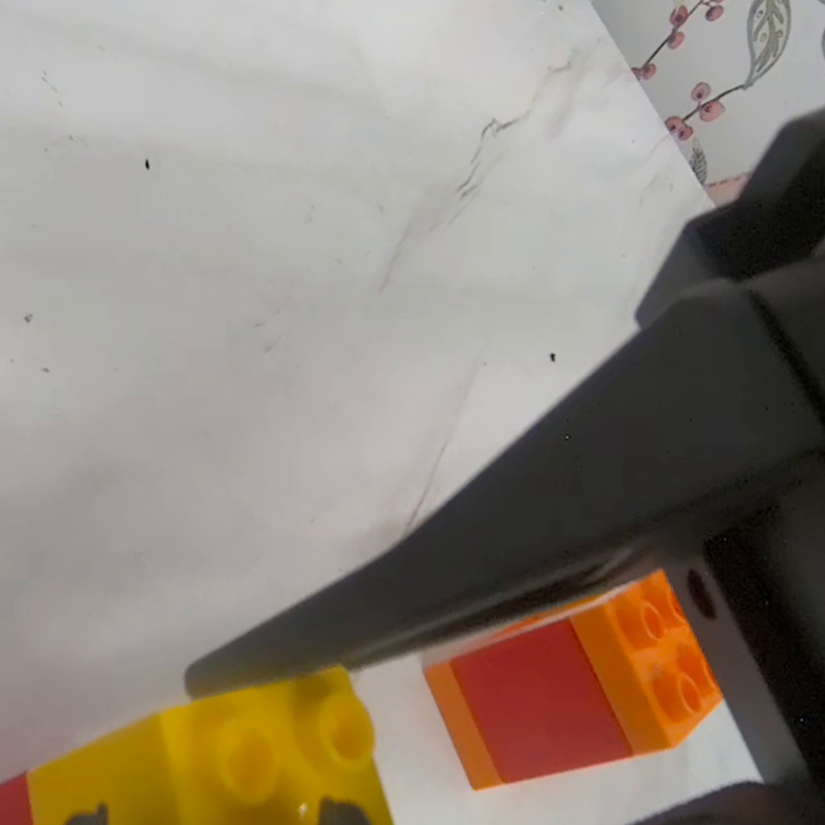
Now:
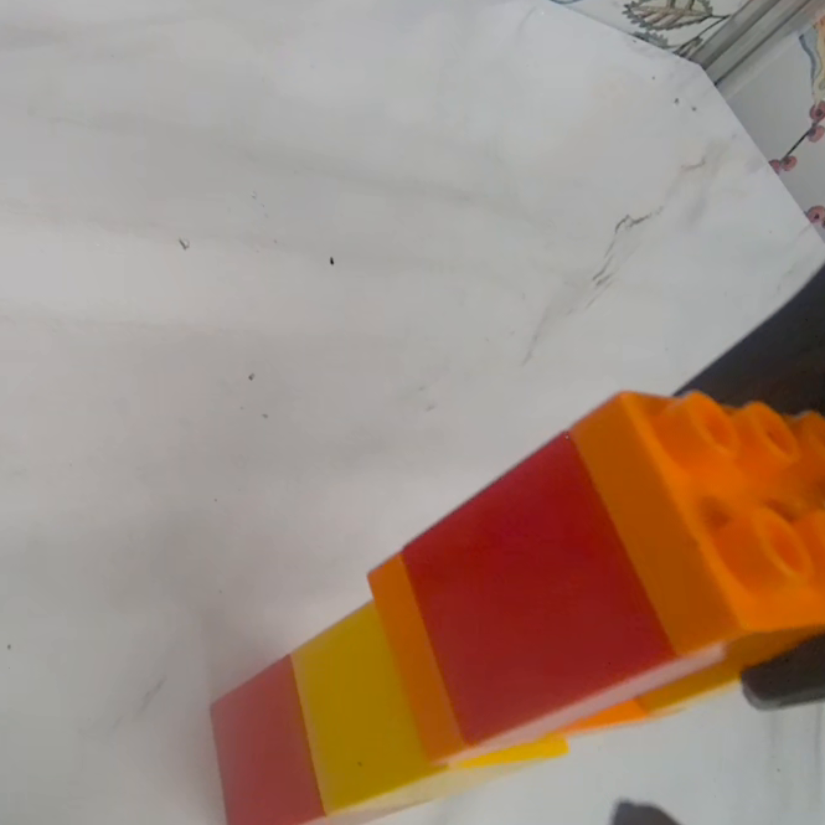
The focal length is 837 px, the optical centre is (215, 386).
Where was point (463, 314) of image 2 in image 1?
[311, 231]
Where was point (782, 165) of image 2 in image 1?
[642, 73]
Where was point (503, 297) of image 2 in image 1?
[357, 210]
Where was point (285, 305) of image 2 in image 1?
[81, 222]
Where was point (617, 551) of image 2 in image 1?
moved
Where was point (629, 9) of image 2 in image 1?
out of view
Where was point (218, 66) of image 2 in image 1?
out of view
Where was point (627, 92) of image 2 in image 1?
out of view
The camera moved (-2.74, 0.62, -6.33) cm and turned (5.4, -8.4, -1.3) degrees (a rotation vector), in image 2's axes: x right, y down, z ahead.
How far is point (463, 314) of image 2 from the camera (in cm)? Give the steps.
In image 1: (311, 231)
Lens distortion: small, but non-square pixels can throw off triangulation
Estimated depth ≈ 35.8 cm
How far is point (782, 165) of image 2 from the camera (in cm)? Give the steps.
In image 1: (642, 73)
Lens distortion: small, but non-square pixels can throw off triangulation
Estimated depth ≈ 76.6 cm
